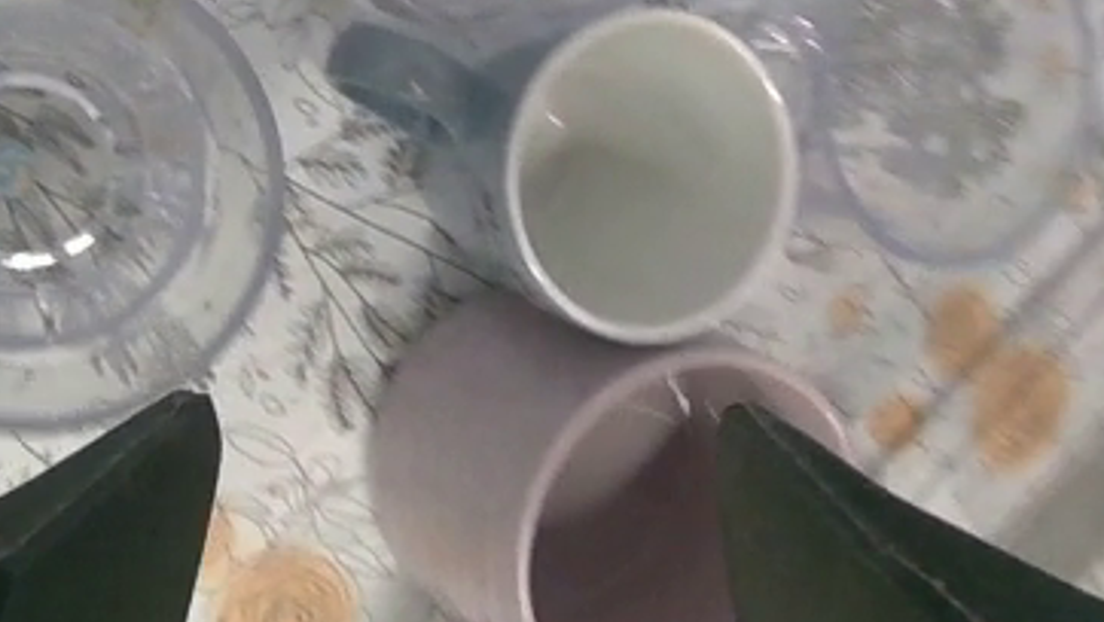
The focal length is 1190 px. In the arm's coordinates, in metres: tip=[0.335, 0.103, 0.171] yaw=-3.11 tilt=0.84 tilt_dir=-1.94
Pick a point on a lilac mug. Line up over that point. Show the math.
Lilac mug: at (544, 455)
Going straight down, the gripper lands at: (201, 281)
Gap right in the picture ≈ 0.053 m
Gap up in the picture ≈ -0.030 m
Picture right, in the arm's axes = (cos(yaw), sin(yaw)) = (cos(-3.11), sin(-3.11)) = (-1.000, -0.032)
Picture up, in the arm's axes = (-sin(yaw), cos(yaw)) = (0.032, -1.000)
Move = gap right × picture right + gap up × picture up = 0.053 × (-1.000, -0.032) + (-0.030) × (0.032, -1.000) = (-0.054, 0.028) m
Target = tip + move = (0.335, 0.103) + (-0.054, 0.028) = (0.281, 0.131) m
Length of the move = √((-0.054)² + 0.028²) = 0.061 m
Lined up to begin with (within 0.02 m)? 0.061 ≥ 0.02, so no
